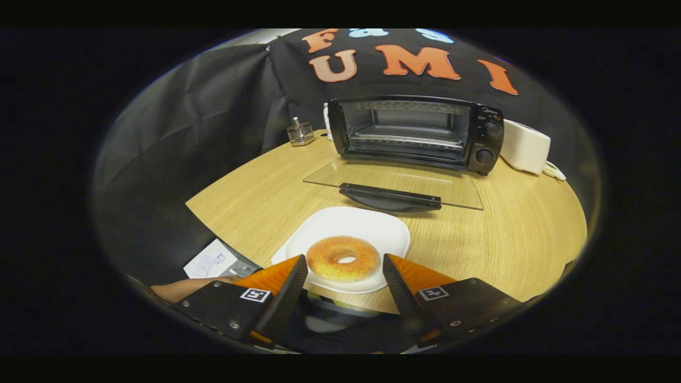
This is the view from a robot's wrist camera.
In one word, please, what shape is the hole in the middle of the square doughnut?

Round (the doughnut itself is round too, not square)

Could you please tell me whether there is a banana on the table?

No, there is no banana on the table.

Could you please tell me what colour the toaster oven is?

Black

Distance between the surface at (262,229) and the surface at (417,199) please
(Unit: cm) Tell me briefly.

Close to 25.3 cm.

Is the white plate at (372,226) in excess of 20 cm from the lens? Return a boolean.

True

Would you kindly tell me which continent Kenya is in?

Kenya is in Africa.

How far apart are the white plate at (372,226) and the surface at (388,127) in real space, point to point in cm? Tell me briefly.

roughly 39.5 cm

